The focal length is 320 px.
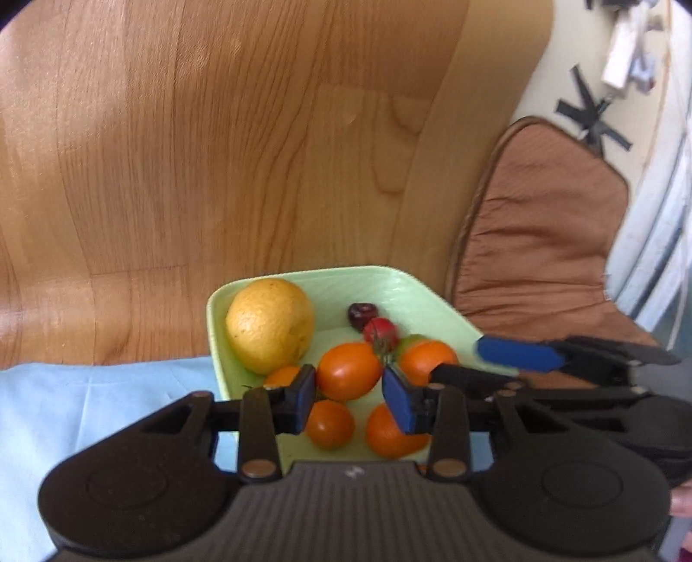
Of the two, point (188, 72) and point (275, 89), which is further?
point (275, 89)

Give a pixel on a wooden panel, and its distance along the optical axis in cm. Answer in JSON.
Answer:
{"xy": [216, 151], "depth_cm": 17.8}

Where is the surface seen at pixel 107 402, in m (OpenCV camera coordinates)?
(-0.165, 0.071, 0.161)

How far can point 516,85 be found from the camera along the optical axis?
0.656 feet

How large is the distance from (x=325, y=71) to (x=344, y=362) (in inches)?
6.72

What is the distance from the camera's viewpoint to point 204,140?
0.170 m

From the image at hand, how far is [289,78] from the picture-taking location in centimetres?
16.0

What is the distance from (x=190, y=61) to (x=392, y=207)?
19.0cm

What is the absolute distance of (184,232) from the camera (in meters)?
0.208

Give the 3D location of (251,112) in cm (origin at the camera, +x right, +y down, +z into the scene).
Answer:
(-6.4, -11.4, 16.8)

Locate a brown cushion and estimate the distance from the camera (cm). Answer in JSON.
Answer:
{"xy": [541, 225], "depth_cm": 30.5}

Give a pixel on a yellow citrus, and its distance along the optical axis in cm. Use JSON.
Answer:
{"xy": [270, 324], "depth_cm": 18.6}

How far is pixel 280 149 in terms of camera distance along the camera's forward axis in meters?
0.194

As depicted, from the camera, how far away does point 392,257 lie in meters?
0.292

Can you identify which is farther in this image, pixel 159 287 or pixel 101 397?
pixel 159 287

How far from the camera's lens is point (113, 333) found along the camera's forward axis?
0.206 metres

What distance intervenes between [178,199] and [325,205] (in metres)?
0.110

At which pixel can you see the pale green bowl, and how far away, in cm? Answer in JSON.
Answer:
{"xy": [303, 275], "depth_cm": 25.3}

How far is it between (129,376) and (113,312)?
61mm

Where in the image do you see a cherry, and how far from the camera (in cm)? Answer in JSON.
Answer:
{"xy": [362, 314], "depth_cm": 26.3}

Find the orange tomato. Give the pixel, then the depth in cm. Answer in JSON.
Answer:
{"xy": [348, 376], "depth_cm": 13.7}

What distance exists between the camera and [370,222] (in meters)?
0.262

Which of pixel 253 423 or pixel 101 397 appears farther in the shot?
pixel 101 397
